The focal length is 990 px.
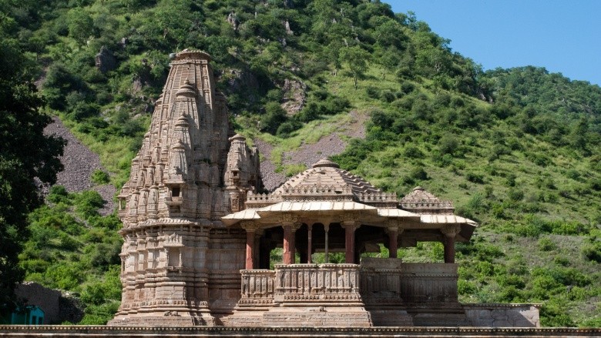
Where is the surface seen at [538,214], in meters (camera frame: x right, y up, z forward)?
(19.14, -3.66, 79.88)

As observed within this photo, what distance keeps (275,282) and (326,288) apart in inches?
65.4

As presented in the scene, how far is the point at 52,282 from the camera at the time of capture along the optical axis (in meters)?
62.3

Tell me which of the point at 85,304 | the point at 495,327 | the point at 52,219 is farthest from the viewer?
the point at 52,219

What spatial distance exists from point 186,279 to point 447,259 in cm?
811

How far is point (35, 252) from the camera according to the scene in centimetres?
6688

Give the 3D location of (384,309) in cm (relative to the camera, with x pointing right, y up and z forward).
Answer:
(245, -414, 2909)

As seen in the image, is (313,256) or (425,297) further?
(313,256)

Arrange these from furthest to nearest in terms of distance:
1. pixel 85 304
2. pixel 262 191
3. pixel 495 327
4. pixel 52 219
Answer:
pixel 52 219 → pixel 85 304 → pixel 262 191 → pixel 495 327

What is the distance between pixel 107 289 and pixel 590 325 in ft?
93.9

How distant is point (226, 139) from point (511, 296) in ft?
113

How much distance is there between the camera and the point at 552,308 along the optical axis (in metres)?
58.0

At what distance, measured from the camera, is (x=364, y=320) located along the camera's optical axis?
27516mm

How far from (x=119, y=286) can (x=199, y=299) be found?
3271 cm

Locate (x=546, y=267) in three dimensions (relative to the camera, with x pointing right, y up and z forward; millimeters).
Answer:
(17216, -6897, 69375)

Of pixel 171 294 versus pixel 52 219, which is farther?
pixel 52 219

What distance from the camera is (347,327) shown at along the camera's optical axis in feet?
85.7

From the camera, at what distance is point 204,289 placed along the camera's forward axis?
30750mm

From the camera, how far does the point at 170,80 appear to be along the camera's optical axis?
3431 cm

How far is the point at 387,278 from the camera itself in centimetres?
2964

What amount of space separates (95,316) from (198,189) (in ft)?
76.3

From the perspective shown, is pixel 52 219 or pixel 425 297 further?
pixel 52 219

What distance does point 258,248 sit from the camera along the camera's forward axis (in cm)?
3131
